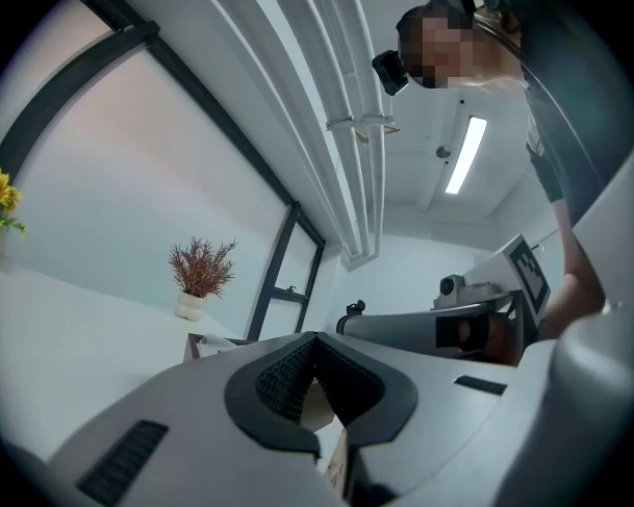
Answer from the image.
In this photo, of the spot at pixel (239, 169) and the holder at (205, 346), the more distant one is the spot at pixel (239, 169).
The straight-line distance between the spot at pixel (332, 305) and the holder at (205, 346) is 2603 millimeters.
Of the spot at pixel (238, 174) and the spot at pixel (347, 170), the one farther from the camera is the spot at pixel (347, 170).
